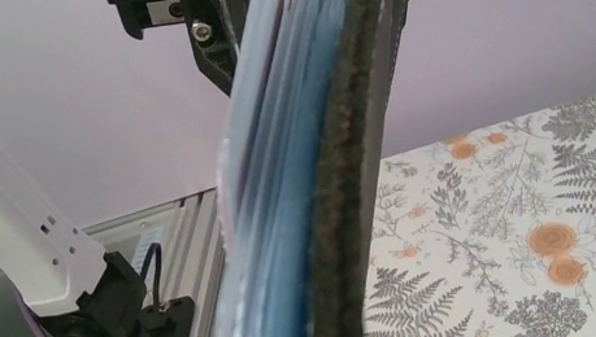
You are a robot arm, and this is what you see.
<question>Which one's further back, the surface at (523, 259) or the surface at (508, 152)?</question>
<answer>The surface at (508, 152) is more distant.</answer>
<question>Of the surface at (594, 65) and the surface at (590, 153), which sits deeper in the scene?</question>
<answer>The surface at (594, 65) is further.</answer>
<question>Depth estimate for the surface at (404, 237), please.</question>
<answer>It's roughly 0.577m from the lens.</answer>
